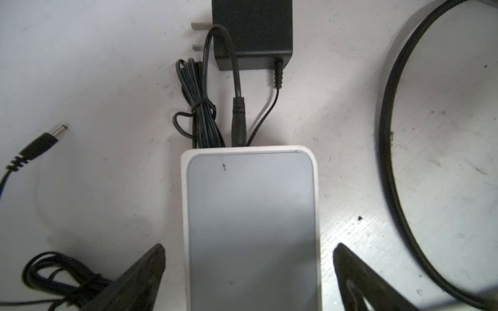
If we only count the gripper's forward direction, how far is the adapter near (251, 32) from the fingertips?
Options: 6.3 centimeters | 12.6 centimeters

6.3 centimeters

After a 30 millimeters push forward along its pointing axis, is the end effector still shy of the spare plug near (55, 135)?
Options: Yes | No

Yes

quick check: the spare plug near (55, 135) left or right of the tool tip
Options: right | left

left

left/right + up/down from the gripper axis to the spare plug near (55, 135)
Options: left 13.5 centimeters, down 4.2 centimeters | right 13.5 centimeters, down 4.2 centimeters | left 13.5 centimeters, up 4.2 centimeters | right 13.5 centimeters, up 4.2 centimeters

left 13.5 centimeters, up 4.2 centimeters

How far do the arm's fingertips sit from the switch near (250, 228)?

1.4 centimeters

